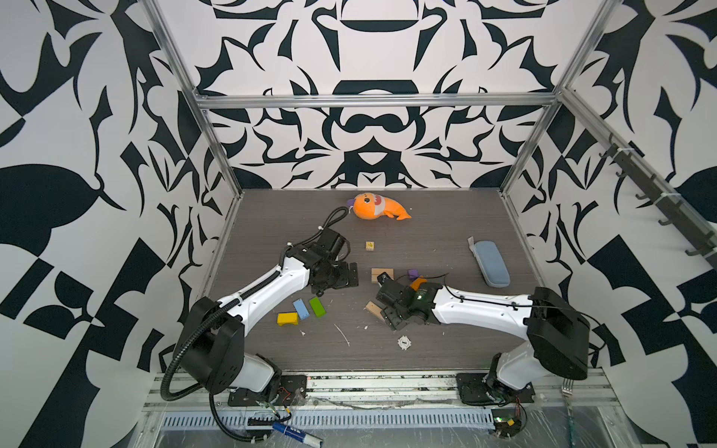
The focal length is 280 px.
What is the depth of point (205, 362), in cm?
42.6
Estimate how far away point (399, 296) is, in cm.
65.3
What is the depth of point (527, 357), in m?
0.538
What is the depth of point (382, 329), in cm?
86.0
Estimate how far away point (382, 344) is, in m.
0.832
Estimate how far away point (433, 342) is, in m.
0.833
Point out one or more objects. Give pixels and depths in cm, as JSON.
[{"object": "white gear shaped piece", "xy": [404, 342], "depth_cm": 83.3}, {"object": "orange plush fish toy", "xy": [365, 206], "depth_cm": 107.3}]
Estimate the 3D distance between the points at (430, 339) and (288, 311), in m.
0.440
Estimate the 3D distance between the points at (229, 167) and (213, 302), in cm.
85.4
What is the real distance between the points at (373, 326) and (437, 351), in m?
0.196
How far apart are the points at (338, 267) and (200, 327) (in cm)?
40.9
